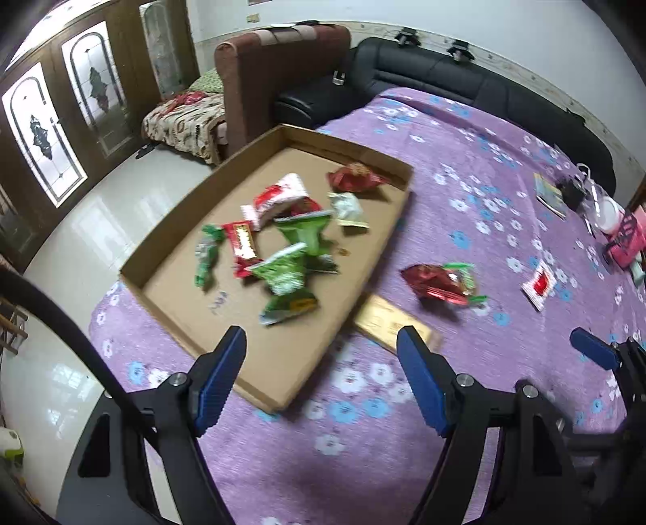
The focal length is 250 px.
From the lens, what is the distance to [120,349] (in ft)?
0.584

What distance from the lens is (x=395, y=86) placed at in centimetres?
110.8

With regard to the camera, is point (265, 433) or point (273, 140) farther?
point (273, 140)

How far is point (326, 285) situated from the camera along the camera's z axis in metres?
0.227

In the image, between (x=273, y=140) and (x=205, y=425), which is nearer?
(x=205, y=425)

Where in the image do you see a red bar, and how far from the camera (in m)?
(242, 246), 0.222 m

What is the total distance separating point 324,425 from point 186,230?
0.243 metres

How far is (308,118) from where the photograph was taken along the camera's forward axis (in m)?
1.076

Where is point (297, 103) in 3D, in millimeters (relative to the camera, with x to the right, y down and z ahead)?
(-119, -824, 1059)

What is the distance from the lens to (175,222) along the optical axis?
0.235 meters

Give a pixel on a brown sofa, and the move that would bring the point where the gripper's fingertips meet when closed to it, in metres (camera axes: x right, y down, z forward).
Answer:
[278, 68], offset (-0.220, -1.072, 0.853)

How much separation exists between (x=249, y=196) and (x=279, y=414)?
0.239 m

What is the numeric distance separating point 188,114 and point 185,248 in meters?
1.802

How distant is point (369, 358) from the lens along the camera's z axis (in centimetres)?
19.4

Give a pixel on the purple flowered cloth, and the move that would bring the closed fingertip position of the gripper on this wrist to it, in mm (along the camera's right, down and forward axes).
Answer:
(464,190), offset (209, -146, 175)

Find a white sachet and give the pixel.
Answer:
(538, 285)

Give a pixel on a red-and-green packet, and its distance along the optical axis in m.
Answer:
(442, 283), 0.190 m

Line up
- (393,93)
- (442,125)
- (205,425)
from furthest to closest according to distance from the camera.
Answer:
(393,93)
(442,125)
(205,425)

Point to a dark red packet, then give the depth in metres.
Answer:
(353, 177), 0.273 metres

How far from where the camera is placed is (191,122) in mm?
1332

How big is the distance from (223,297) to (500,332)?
27.6 centimetres

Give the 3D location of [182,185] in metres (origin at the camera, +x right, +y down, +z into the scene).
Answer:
(-0.998, -0.582, 1.531)

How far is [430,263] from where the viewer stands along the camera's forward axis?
0.245 meters
